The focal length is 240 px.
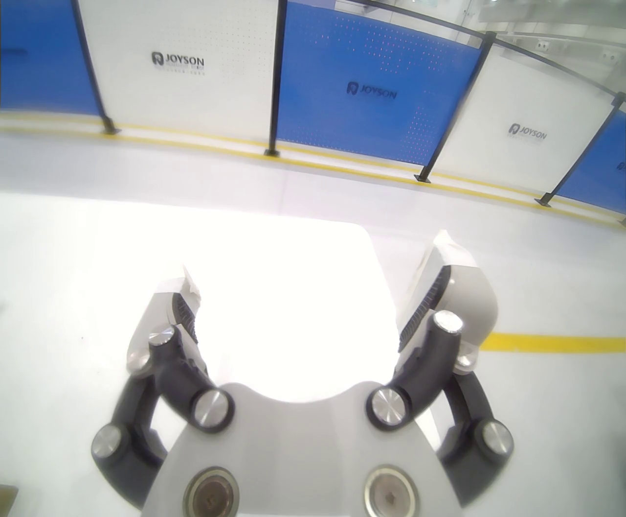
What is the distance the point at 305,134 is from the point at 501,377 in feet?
6.598

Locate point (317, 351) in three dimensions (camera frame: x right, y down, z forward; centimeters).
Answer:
(1.1, 12.3, 28.1)

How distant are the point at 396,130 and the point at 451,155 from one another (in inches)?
23.02

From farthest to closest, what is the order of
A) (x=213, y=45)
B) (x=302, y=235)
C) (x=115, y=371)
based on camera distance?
1. (x=213, y=45)
2. (x=302, y=235)
3. (x=115, y=371)

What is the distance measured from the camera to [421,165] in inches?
82.77

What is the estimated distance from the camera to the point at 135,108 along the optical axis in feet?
5.969

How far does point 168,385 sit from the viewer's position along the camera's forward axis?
0.068 metres

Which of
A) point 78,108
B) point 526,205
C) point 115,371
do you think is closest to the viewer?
point 115,371

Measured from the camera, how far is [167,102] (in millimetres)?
1792

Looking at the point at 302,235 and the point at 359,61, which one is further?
the point at 359,61

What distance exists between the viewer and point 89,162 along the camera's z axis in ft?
5.165

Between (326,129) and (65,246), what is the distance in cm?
192.6

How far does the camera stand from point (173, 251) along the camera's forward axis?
0.360 meters

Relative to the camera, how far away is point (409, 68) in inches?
63.48

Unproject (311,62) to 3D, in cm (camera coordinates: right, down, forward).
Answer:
(2.0, -130.8, 160.7)

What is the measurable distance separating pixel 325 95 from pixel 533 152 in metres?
1.912

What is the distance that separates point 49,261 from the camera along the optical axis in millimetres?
310

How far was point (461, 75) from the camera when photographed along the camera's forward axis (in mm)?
1624

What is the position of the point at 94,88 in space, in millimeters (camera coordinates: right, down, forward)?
(-1682, -1254, 1698)

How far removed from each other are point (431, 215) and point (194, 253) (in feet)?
5.892

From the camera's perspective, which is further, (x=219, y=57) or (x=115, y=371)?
(x=219, y=57)

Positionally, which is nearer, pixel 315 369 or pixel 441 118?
pixel 315 369

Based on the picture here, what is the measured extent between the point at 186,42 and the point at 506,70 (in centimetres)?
230.0
